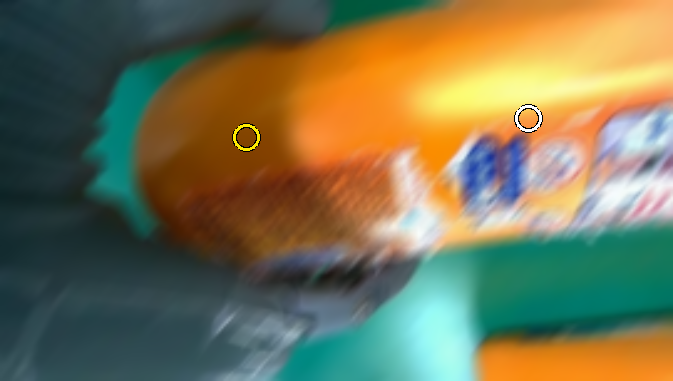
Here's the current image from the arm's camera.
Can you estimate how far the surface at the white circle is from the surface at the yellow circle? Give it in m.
0.082

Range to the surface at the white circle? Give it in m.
0.093

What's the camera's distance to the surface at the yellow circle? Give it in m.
0.107

